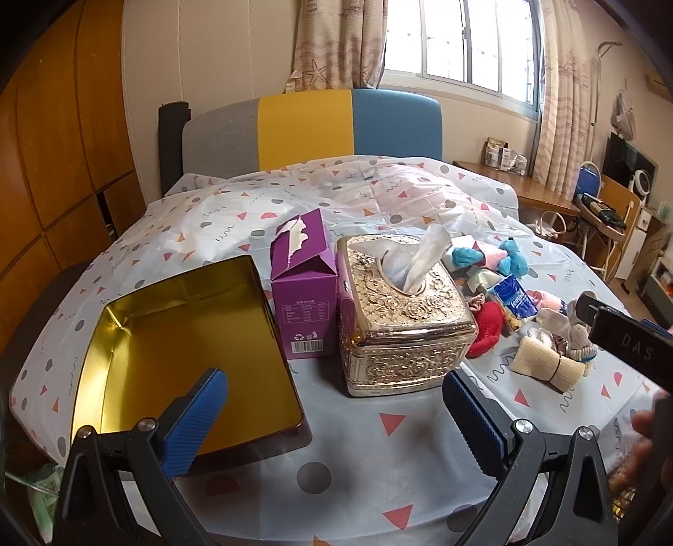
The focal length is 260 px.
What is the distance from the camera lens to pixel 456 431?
0.22 m

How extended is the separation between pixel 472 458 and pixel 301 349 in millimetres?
223

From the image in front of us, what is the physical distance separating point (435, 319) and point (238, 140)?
3.449ft

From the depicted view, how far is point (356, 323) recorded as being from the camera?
21.6 centimetres

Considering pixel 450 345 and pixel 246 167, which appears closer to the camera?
pixel 450 345

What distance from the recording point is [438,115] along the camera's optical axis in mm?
833

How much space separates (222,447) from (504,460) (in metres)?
0.25

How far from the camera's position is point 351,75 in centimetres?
84.0

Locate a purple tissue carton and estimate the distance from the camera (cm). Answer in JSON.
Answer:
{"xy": [305, 290], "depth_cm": 23.2}

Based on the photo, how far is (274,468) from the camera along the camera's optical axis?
0.20 m

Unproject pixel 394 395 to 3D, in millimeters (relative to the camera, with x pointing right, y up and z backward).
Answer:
(65, -109, -258)

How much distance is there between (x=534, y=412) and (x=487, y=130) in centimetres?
148.0

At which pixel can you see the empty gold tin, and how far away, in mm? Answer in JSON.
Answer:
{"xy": [185, 349], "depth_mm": 305}

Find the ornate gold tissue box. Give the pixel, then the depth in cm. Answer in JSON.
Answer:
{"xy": [400, 324], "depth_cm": 20.5}

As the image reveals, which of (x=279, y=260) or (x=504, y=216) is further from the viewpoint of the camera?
(x=504, y=216)

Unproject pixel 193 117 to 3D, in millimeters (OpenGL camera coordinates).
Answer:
(-718, 899, -941)

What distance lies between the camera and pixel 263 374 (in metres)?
0.28

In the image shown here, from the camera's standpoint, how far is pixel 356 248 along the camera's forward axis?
11.45 inches

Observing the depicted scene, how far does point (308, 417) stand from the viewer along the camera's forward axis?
0.24m

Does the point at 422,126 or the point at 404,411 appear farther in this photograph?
the point at 422,126
